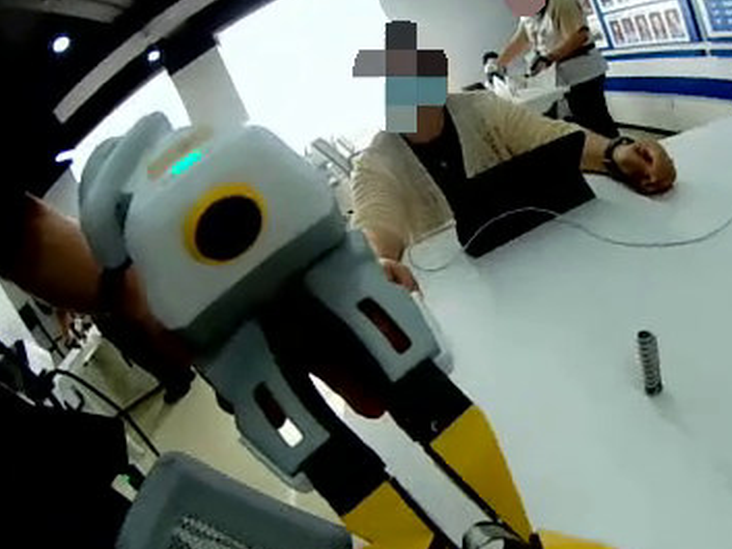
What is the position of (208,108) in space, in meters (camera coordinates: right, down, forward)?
(-1.700, -1.695, 4.082)

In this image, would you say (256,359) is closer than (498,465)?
No

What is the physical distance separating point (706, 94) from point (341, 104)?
3.253m

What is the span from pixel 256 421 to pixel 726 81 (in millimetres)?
3007

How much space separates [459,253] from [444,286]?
9.1cm

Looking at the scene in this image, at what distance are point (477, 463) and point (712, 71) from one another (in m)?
3.046

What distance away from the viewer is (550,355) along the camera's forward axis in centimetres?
37.3

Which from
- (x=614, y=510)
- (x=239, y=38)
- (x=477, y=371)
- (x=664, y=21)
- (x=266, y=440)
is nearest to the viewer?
(x=266, y=440)

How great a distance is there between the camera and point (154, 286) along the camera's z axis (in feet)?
0.429

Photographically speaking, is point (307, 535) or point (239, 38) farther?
point (239, 38)

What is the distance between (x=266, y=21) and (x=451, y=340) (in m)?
4.415

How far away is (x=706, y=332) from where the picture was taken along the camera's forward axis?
28.6 cm

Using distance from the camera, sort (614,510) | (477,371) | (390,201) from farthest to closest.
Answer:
(390,201), (477,371), (614,510)

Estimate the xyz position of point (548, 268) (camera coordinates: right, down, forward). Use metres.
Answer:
(0.224, -0.011, 0.507)

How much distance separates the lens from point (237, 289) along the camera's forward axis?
0.145m

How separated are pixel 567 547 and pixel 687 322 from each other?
0.332 meters

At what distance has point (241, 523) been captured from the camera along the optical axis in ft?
0.917

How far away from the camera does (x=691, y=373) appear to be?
262mm

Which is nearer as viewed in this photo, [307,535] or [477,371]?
[307,535]

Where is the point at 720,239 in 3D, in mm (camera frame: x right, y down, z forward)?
(393, -55, 375)

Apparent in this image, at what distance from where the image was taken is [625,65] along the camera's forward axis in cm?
281.8

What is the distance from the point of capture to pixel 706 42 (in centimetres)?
182.2

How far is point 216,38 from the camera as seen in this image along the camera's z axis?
382.6cm
